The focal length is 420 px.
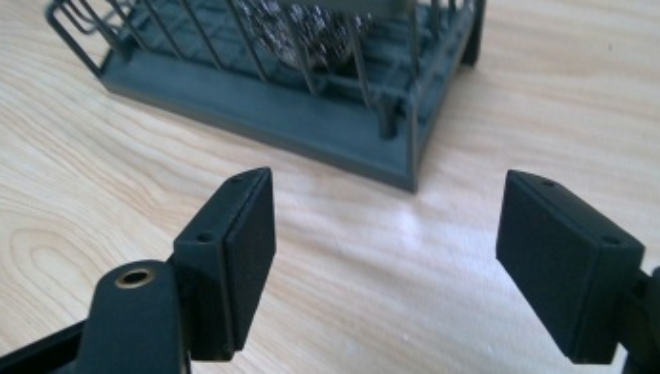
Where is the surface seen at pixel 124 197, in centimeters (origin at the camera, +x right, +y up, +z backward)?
(-11.4, -0.6, -23.8)

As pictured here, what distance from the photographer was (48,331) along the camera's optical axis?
0.20 m

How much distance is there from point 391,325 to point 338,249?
0.04 meters

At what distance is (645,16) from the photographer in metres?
0.23

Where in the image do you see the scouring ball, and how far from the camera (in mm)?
[294,39], 186 mm

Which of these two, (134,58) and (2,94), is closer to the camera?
(134,58)

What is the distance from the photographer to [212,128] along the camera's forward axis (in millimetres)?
251

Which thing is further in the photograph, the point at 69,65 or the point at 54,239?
the point at 69,65

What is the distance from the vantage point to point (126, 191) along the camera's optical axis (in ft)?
0.79

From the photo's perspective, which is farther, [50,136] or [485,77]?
[50,136]

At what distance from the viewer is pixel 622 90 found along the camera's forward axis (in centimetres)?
20.1

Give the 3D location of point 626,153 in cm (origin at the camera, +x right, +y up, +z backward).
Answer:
(13.8, 1.5, -18.3)

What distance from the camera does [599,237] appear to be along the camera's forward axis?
6.9cm

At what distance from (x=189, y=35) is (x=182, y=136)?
6.8cm

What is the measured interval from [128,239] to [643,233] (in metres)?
0.24

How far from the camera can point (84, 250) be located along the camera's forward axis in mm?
224

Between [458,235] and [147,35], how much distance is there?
0.23 metres

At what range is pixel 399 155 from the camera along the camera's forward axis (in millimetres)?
192
